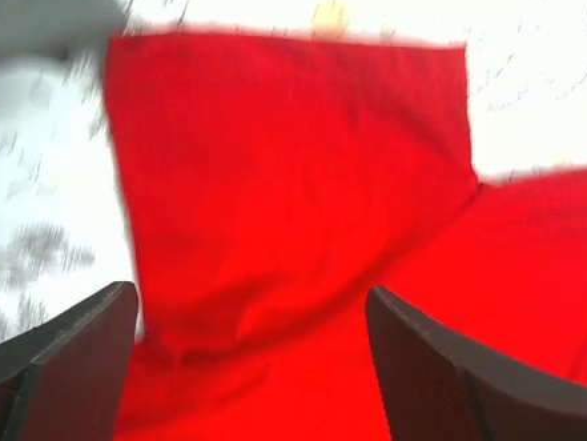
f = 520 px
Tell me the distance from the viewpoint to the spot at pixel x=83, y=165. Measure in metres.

0.189 m

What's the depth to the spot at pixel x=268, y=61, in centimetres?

21.3 cm

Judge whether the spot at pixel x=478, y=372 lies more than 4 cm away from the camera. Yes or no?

Yes

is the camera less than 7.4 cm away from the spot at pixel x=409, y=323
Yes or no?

No

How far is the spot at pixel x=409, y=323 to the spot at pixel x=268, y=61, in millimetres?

138 mm

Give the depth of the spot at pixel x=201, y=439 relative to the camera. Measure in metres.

0.233 m

